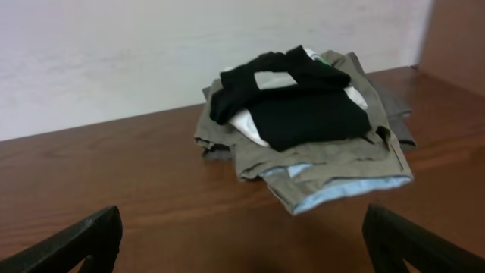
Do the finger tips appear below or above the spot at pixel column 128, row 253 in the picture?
Above
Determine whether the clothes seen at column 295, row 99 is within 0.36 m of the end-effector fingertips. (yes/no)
Yes
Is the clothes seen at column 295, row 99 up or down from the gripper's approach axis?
Down
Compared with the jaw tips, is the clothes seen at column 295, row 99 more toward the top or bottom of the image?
Top
